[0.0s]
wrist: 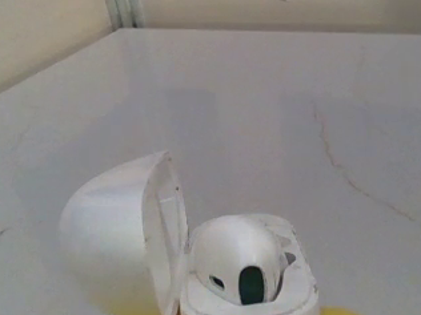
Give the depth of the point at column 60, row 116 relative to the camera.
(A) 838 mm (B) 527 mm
(B)
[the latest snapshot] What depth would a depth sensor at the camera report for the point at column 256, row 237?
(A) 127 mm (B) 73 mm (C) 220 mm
(B)
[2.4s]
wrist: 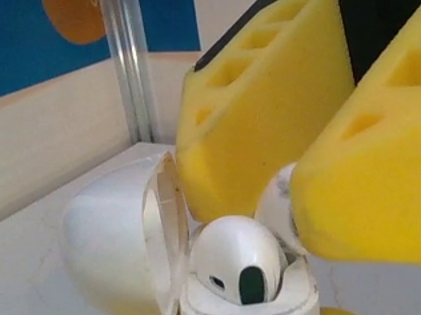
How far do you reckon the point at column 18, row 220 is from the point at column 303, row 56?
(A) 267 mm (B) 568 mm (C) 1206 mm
(B)
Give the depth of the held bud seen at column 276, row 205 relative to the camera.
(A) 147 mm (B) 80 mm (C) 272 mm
(B)
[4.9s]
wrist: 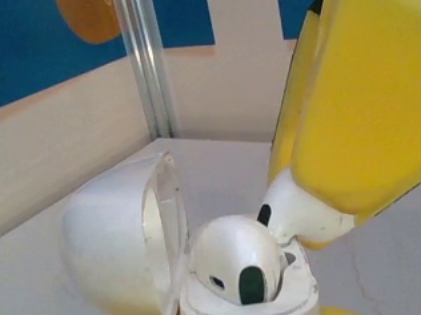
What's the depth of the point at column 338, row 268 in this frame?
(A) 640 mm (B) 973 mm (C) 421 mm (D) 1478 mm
(C)
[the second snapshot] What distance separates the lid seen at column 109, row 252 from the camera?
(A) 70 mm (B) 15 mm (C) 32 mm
(A)
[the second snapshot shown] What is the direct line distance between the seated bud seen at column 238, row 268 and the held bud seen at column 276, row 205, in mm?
14 mm
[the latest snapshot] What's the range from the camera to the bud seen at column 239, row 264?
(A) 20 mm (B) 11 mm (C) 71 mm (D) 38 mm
(C)
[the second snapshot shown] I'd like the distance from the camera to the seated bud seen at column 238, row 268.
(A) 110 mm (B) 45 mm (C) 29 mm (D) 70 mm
(D)
